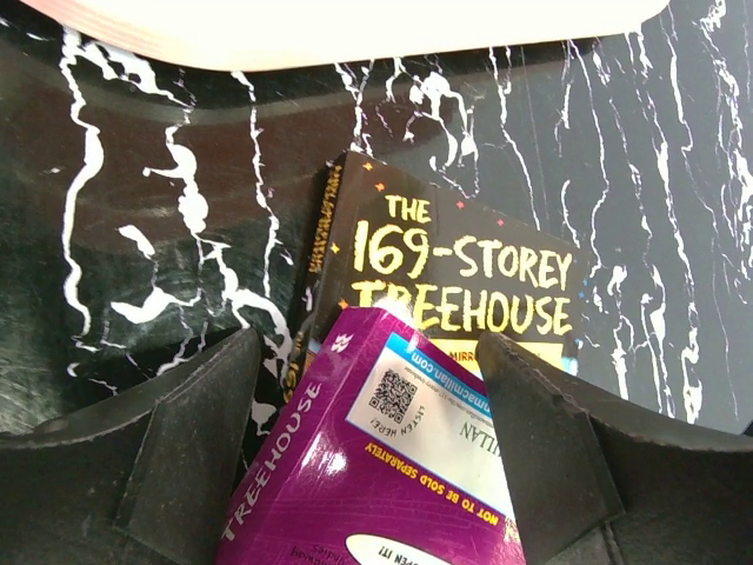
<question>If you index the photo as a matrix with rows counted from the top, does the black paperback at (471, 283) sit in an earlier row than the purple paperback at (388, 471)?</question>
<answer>yes</answer>
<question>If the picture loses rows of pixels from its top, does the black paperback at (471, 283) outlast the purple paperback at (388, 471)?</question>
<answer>no</answer>
